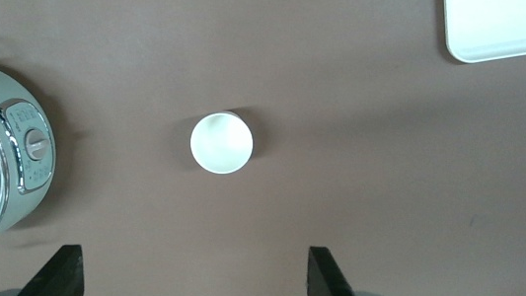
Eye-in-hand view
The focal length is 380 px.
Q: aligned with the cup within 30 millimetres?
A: Yes
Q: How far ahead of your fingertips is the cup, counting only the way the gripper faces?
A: 380 millimetres
